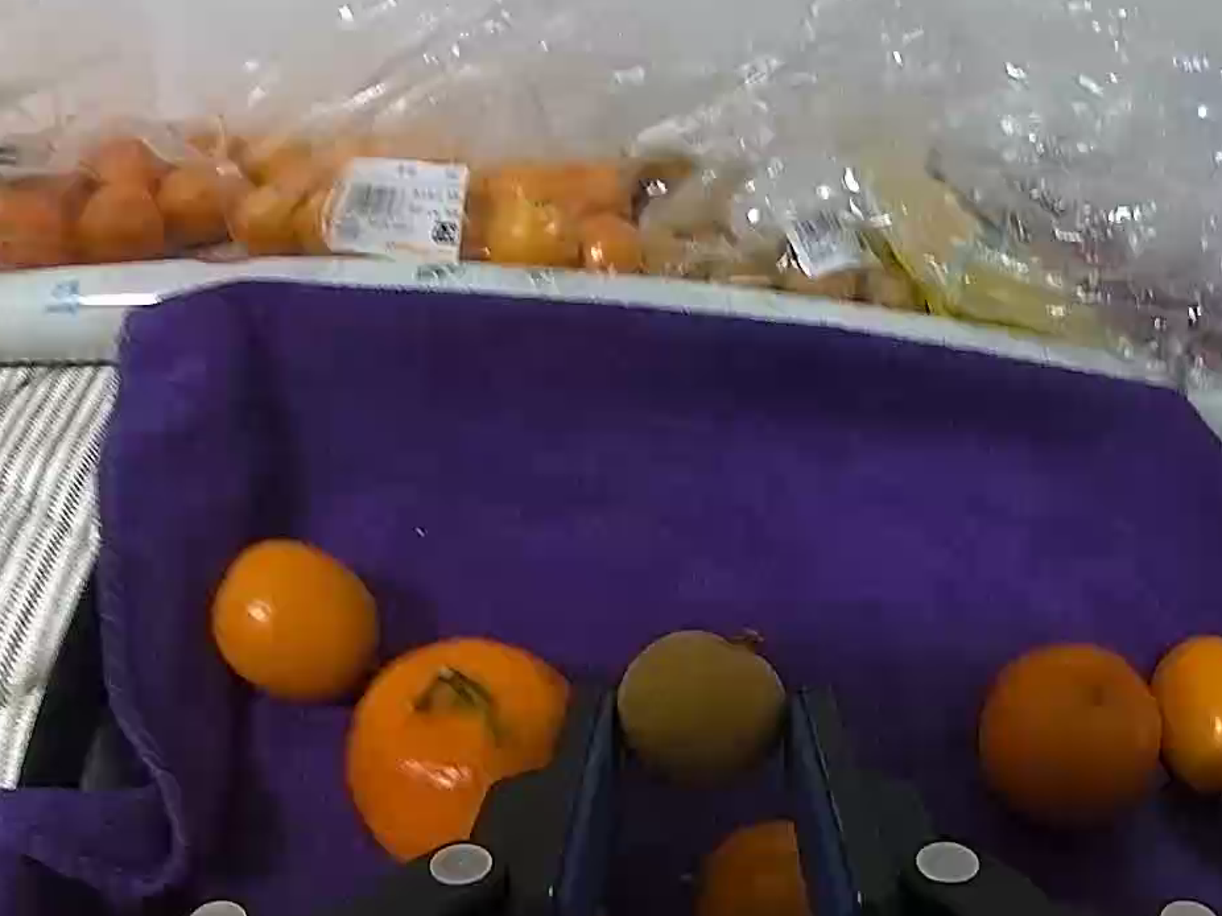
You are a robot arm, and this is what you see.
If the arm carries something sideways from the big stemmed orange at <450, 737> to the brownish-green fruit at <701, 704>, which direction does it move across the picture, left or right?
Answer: Right.
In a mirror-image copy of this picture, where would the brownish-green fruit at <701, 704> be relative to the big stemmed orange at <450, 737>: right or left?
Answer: Left.
